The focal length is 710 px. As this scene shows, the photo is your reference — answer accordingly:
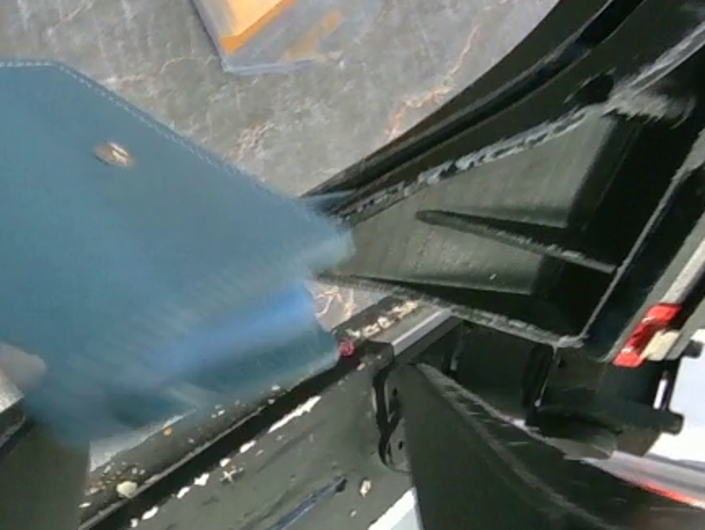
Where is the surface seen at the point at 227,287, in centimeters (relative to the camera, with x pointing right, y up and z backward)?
(-2.4, -0.4, -13.0)

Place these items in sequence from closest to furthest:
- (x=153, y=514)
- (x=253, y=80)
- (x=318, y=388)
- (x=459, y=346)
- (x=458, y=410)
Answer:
(x=458, y=410)
(x=153, y=514)
(x=253, y=80)
(x=318, y=388)
(x=459, y=346)

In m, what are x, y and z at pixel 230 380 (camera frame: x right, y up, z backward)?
(-0.023, -0.022, -0.129)

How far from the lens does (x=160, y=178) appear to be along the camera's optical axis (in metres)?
0.152

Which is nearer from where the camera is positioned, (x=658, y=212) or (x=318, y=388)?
(x=658, y=212)

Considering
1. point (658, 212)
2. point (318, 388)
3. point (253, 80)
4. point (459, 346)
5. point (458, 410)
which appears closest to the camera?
point (458, 410)

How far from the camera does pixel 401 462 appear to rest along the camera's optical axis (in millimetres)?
482

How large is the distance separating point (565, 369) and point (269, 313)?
0.350m

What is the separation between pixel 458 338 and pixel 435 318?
21 millimetres

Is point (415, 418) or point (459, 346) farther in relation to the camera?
point (459, 346)

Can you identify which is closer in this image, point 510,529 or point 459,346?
point 510,529

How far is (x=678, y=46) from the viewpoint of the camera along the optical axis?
0.151 meters

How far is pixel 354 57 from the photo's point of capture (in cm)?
41.7

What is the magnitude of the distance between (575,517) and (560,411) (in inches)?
15.16

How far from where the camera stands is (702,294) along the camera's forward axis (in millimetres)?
177

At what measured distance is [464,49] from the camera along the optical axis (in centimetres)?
51.7

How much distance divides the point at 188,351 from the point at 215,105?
0.234 meters

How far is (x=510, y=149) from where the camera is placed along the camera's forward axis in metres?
0.166

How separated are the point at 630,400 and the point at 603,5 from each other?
309mm

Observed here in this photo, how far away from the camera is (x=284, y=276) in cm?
14.0

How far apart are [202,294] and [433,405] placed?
0.149 ft

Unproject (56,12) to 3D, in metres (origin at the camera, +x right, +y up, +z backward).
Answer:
(-0.115, 0.098, -0.263)

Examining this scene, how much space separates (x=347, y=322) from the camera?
441 millimetres
